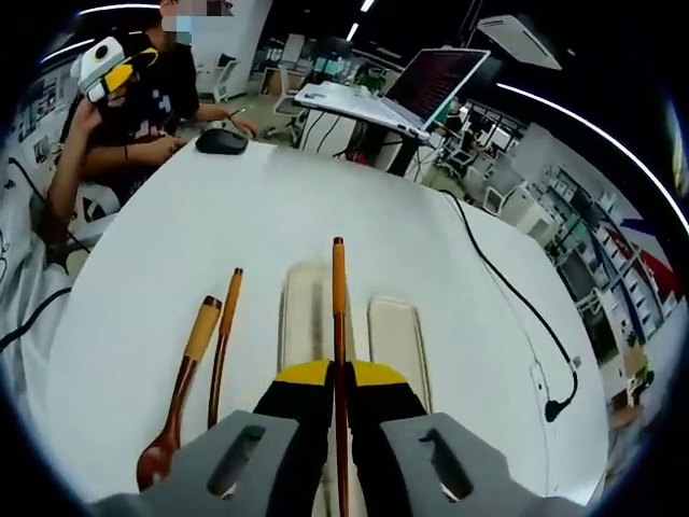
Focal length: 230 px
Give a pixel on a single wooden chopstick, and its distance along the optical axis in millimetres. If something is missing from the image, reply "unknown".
(338, 312), 139 mm
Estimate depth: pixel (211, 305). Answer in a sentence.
Seen from the camera, pixel (211, 305) lies at a depth of 154 mm.
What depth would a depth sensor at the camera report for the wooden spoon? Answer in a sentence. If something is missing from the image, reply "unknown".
From the viewpoint of this photo, the wooden spoon is 97 mm away.
